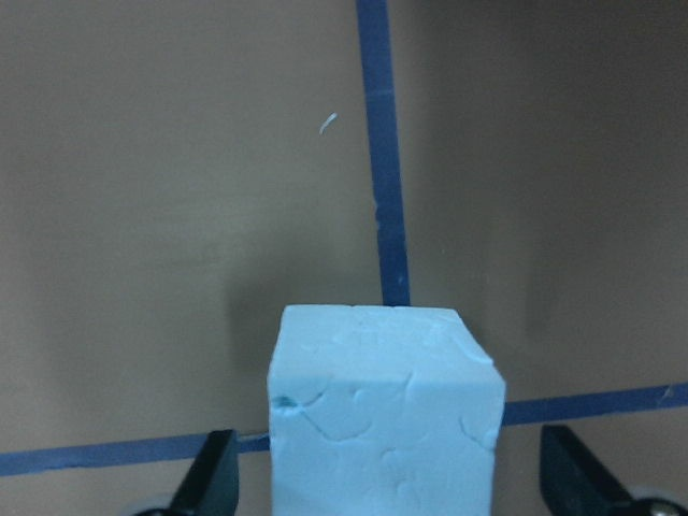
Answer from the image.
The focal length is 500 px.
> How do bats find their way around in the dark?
Many bats make high-pitched calls and listen for the echoes.
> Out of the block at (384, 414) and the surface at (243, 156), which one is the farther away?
surface at (243, 156)
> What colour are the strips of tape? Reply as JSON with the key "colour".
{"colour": "blue"}
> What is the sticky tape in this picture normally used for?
It is normally used for marking lines or areas, or for masking and holding things in place.
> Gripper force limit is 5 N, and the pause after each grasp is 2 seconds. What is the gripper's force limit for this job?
5 N
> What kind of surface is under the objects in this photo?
A plain, flat brownish-grey surface
